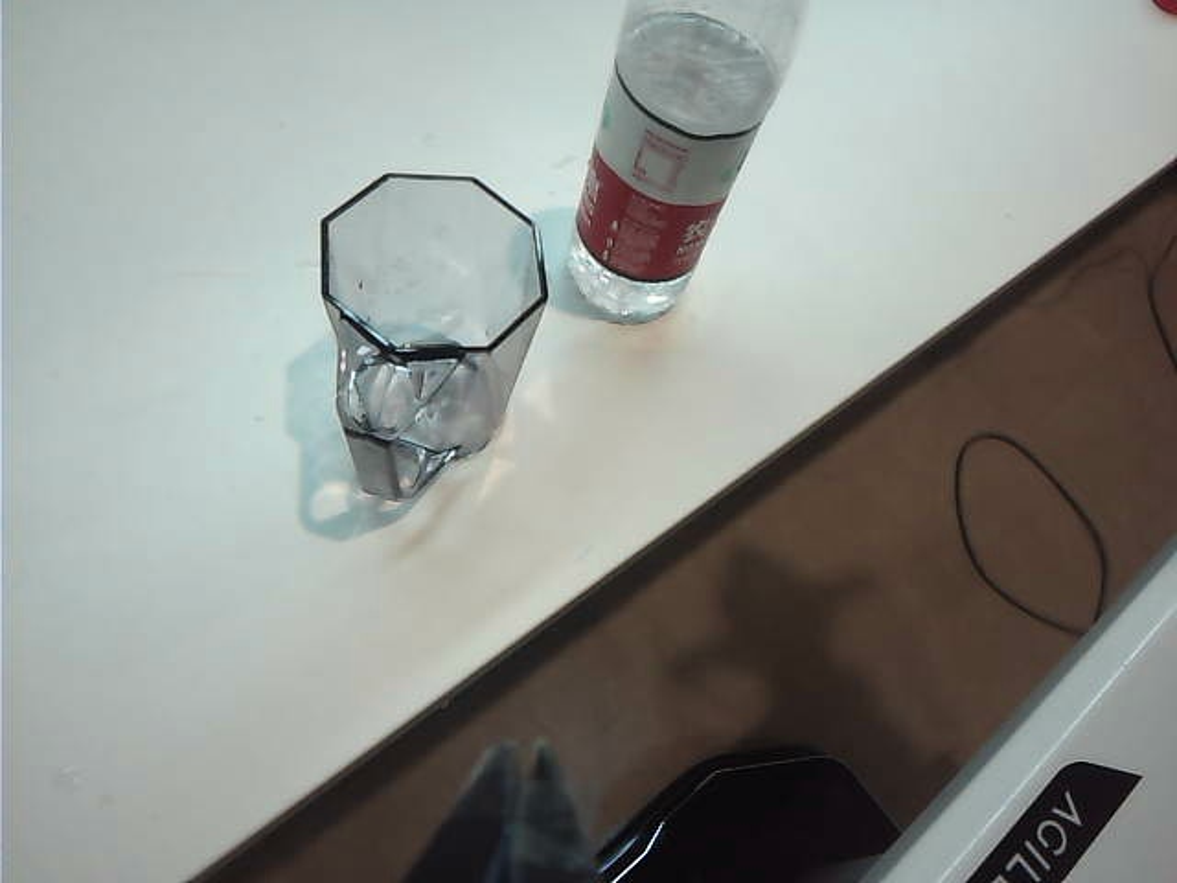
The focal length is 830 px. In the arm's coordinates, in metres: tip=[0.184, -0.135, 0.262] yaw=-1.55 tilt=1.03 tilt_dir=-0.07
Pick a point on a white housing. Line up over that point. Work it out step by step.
White housing: pixel (1085, 773)
Where the gripper would land: (472, 878)
Gap right in the image ≈ 0.221 m
Gap up in the image ≈ 0.038 m
Image right, in the arm's axes = (cos(yaw), sin(yaw)) = (cos(-1.55), sin(-1.55)) = (0.021, -1.000)
Image up, in the arm's axes = (-sin(yaw), cos(yaw)) = (1.000, 0.021)
Move = gap right · image right + gap up · image up = 0.221 · (0.021, -1.000) + 0.038 · (1.000, 0.021) = (0.043, -0.220) m
New position = tip + move = (0.184, -0.135) + (0.043, -0.220) = (0.227, -0.355) m
Distance to move = √(0.043² + (-0.220)²) = 0.224 m
Already lined up (within 0.02 m)? 0.224 ≥ 0.02, so no
